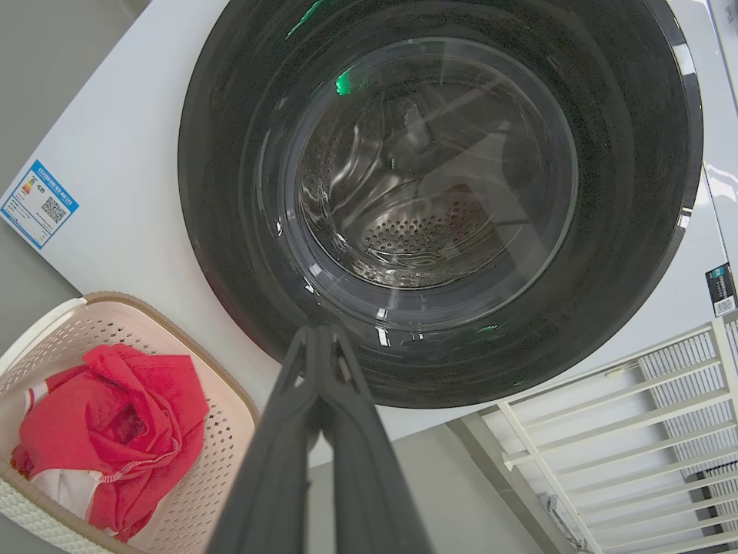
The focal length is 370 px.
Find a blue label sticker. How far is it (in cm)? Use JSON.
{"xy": [38, 208], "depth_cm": 42.9}
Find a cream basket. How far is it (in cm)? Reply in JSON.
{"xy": [106, 318], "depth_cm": 40.3}
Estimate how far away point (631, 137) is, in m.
0.281
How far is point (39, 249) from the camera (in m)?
0.458
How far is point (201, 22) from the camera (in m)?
0.307
